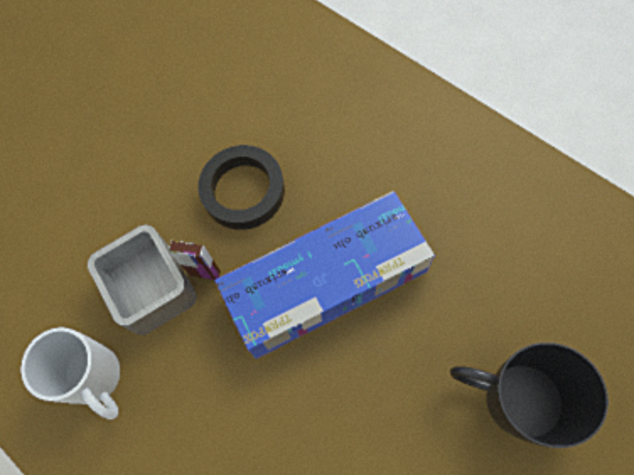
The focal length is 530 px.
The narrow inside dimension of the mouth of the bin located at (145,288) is 75 millimeters.
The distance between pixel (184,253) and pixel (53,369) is 214 millimeters.
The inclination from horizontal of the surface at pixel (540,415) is 0°.
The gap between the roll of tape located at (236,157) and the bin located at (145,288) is 66 millimeters.
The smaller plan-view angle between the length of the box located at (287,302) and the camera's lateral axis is 27°.
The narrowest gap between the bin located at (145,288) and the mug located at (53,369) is 32 millimeters.
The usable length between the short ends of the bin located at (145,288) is 87 millimeters.
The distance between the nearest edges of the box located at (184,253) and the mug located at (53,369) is 130 millimeters.
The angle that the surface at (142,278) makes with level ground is 0°.
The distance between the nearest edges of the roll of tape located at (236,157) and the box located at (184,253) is 58 millimeters.
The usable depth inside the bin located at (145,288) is 47 millimeters.
